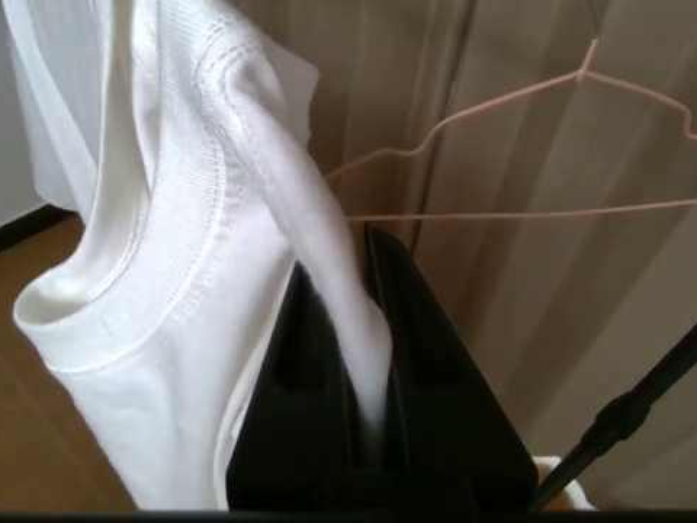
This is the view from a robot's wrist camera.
[request] What distance separates the spot at (572, 391) from the camera?
[reply] About 1.047 m.
[request] If you stretched a string from the spot at (572, 391) straight to the spot at (440, 279), how long would it be?
[reply] About 0.372 m.
[request] Range to the spot at (628, 125)?
[reply] About 0.706 m.
[request] Range to the spot at (633, 263)?
[reply] About 0.808 m.
